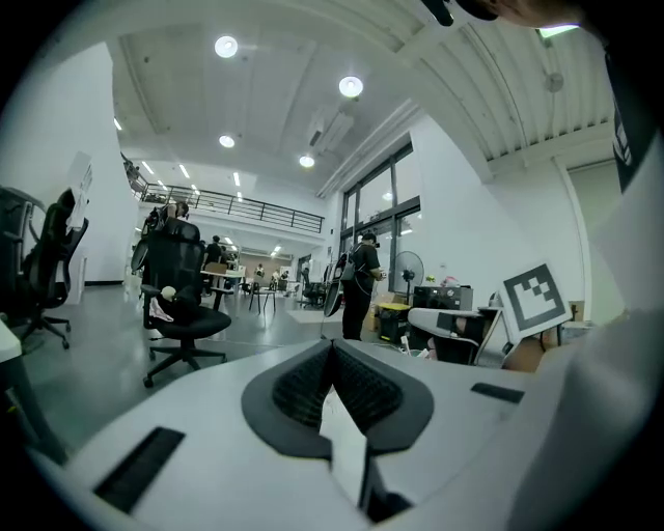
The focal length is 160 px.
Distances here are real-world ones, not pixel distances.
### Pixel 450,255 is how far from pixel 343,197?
About 5.18 m.

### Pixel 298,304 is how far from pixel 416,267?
About 3.77 m.

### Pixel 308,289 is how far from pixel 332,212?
About 3.69 m.

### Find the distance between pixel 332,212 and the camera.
About 6.58 m.

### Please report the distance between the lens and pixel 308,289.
About 4.51 m.

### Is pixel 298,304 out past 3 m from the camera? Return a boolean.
True

